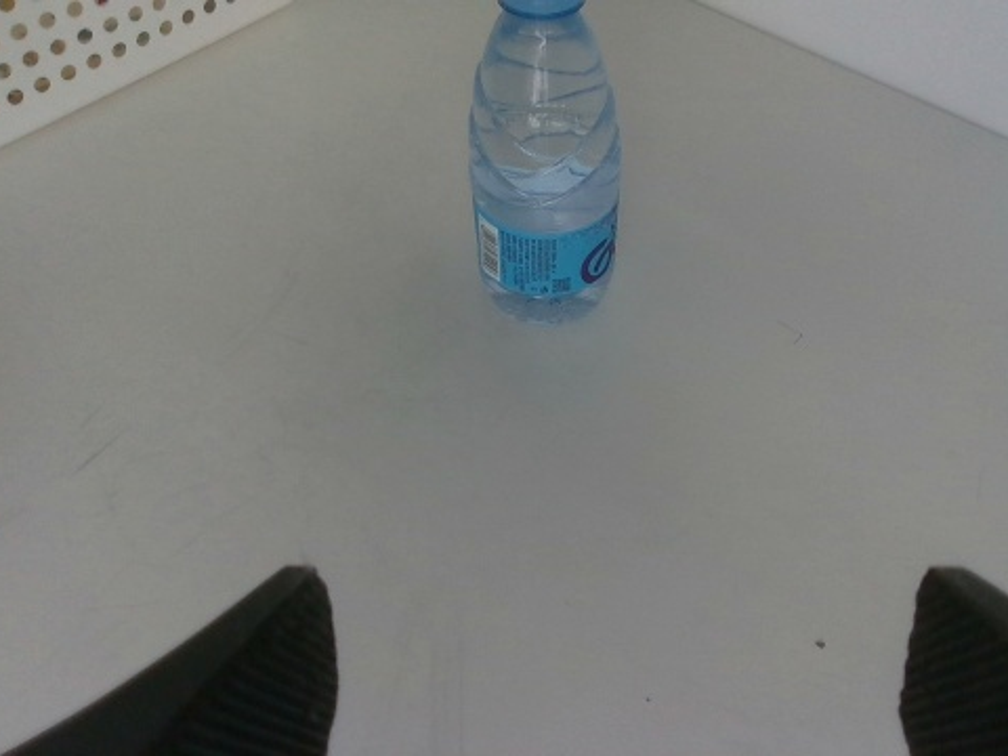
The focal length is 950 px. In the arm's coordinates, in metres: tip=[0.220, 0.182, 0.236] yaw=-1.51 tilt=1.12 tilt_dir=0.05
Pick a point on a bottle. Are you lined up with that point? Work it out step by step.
Bottle: pixel (544, 169)
Going straight down, the gripper lands: below the image
Offset right in the image ≈ -0.017 m
Offset up in the image ≈ 0.262 m
Image right, in the arm's axes = (cos(yaw), sin(yaw)) = (cos(-1.51), sin(-1.51)) = (0.061, -0.998)
Image up, in the arm's axes = (-sin(yaw), cos(yaw)) = (0.998, 0.061)
Move = offset right × image right + offset up × image up = -0.017 × (0.061, -0.998) + 0.262 × (0.998, 0.061) = (0.260, 0.033) m
Goal = tip + move = (0.220, 0.182) + (0.260, 0.033) = (0.480, 0.215) m
Distance to move = √(0.260² + 0.033²) = 0.262 m
Lined up (within 0.02 m)? 0.262 ≥ 0.02, so no
